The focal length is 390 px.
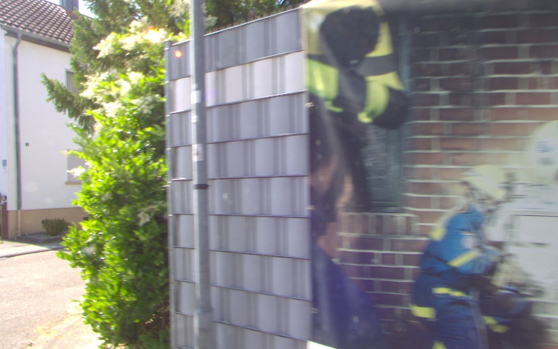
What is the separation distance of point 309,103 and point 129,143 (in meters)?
1.92

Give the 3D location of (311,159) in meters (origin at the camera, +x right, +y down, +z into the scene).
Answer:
(0.16, -0.07, 1.93)

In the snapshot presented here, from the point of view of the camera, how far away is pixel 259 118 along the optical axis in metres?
2.12

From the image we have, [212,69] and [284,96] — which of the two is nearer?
[284,96]

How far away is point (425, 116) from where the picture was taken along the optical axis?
65.7 inches

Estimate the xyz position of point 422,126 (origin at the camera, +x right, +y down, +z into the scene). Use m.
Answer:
(0.58, -0.19, 1.58)

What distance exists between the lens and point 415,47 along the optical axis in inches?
62.3

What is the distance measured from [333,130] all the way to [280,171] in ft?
1.14

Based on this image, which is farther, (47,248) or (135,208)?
(47,248)

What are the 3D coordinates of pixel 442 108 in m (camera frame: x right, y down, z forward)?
(0.64, -0.25, 1.54)

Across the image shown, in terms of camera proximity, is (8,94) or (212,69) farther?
(8,94)

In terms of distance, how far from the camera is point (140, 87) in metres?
3.14

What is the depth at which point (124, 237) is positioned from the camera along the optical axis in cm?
274

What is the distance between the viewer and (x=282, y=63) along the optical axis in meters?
2.08

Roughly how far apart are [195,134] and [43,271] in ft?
22.9

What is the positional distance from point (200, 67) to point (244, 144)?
1.57 feet

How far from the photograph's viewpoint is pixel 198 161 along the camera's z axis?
2.19 meters

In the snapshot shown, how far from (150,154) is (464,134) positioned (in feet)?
8.17

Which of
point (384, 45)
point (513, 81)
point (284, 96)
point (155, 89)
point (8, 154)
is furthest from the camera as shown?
point (8, 154)

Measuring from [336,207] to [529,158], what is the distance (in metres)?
0.80

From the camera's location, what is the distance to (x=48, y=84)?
499 centimetres

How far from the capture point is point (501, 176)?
1441 millimetres

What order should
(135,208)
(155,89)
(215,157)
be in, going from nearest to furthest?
(215,157) < (135,208) < (155,89)
